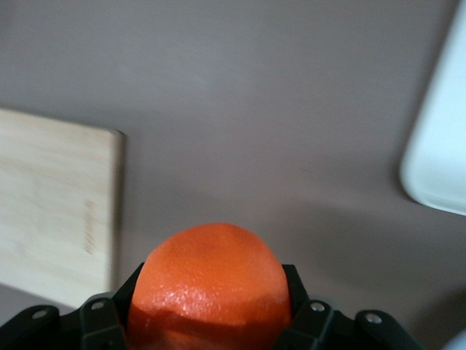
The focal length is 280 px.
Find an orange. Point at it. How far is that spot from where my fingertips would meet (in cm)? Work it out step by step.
Where the fingertips would meet: at (217, 284), depth ≈ 16.4 cm
Orange: at (211, 291), depth ≈ 10.6 cm
Ahead = object depth - fingertip depth = 10.6 - 16.4 = -5.8 cm
Right of the fingertips ≈ 0.1 cm
Down from the fingertips ≈ -1.9 cm
Total distance = sqrt(ahead^2 + right^2 + down^2) = sqrt((-5.8)^2 + 0.1^2 + (-1.9)^2) = 6.1 cm
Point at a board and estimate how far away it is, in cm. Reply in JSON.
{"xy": [60, 167], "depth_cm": 32.5}
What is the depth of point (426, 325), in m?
0.285
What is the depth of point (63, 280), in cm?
36.2
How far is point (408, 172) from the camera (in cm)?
25.4
